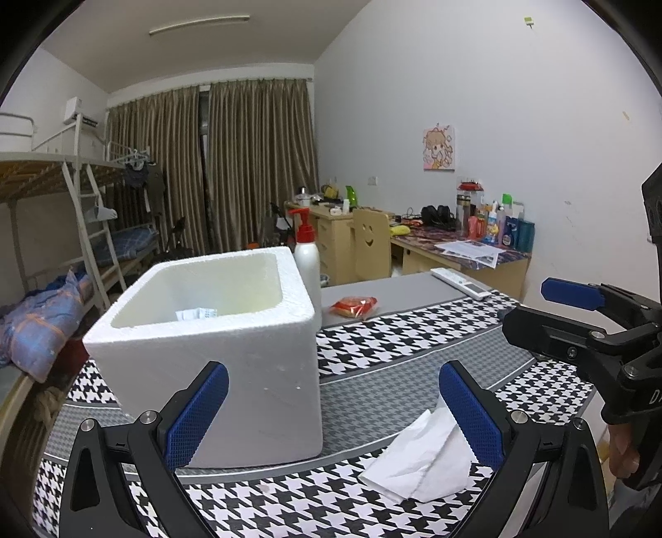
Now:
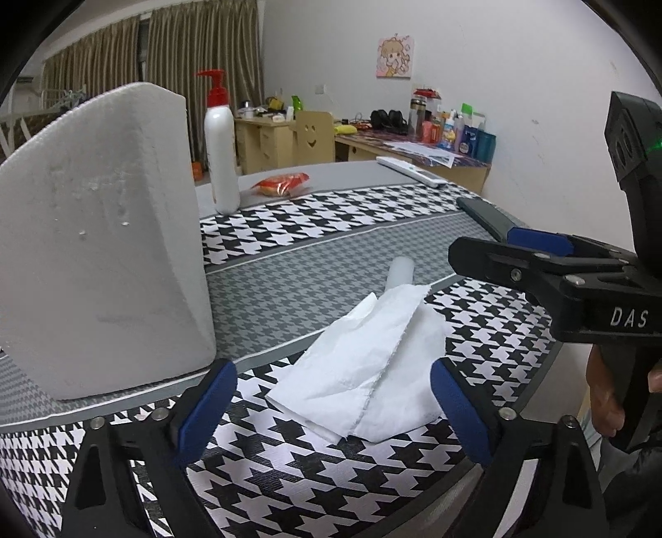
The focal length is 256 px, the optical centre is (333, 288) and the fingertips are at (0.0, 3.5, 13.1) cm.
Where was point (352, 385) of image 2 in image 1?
[414, 470]
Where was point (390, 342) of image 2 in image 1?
[437, 445]
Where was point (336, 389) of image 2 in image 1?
[404, 472]
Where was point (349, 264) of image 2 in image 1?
[412, 385]
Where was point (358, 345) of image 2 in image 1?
[418, 447]
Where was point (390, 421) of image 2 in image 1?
[434, 491]
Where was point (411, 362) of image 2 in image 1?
[449, 457]
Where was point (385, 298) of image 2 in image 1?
[436, 416]
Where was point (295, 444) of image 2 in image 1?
[374, 503]
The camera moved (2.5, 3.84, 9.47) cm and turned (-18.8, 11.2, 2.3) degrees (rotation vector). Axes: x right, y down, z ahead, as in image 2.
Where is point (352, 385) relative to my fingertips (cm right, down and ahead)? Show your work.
In image 1: (414, 470)
Lens distortion: too large to triangulate
Depth by eye ~ 11.8 cm
Right of the camera ~ 0.9 cm
Down from the camera ~ 4.8 cm
From the fingertips = (right, down, depth) - fingertips = (0.9, 4.8, 11.8) - (0.0, 3.5, 13.1) = (0.9, 1.3, -1.3) cm
If I closed now, would that point be between the fingertips? yes
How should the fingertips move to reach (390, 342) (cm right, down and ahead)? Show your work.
In image 1: (437, 445)
Lens distortion: too large to triangulate
Depth by eye ~ 12.7 cm
Right of the camera = (x - centre x) * depth / focal length = (390 - 333) * 12.7 / 256 = 2.8 cm
Down from the camera = (y - centre y) * depth / focal length = (342 - 288) * 12.7 / 256 = 2.7 cm
From the fingertips = (right, down, depth) - fingertips = (2.8, 2.7, 12.7) - (0.0, 3.5, 13.1) = (2.8, -0.8, -0.4) cm
If I closed now, would that point be between the fingertips? maybe
